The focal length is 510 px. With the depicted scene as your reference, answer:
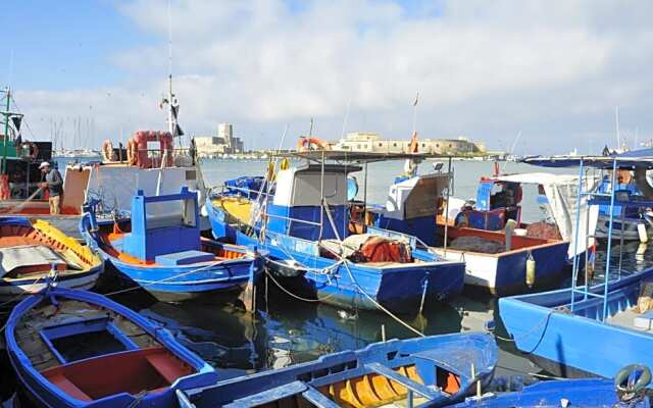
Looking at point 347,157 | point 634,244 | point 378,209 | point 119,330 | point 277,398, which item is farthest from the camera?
point 634,244

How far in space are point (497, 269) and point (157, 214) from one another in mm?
8532

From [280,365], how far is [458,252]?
20.1ft

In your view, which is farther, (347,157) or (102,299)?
(347,157)

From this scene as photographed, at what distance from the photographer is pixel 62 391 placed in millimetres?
5766

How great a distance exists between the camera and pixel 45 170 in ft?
58.1

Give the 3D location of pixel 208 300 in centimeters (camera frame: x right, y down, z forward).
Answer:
(-265, 217, 1152)

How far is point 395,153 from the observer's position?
13.1 m

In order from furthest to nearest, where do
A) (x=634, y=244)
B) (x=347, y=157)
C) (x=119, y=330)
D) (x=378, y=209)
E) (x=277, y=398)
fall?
1. (x=634, y=244)
2. (x=378, y=209)
3. (x=347, y=157)
4. (x=119, y=330)
5. (x=277, y=398)

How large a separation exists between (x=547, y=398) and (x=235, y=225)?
37.4 feet

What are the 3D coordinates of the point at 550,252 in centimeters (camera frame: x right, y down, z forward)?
(629, 136, 1438)

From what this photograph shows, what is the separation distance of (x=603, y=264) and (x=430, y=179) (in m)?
8.39

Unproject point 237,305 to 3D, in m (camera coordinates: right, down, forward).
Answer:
(-2.08, 2.36, 11.92)

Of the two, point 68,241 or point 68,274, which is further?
point 68,241

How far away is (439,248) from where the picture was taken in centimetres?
1434

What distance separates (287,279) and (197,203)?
3.01m

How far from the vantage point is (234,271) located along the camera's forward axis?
11250mm

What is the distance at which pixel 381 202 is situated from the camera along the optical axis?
34938mm

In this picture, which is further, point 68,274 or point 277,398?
point 68,274

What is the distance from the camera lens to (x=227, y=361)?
952 cm

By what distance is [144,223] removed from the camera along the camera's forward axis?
1197cm

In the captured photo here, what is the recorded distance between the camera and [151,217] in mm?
12227

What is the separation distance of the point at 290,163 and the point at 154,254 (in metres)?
6.32
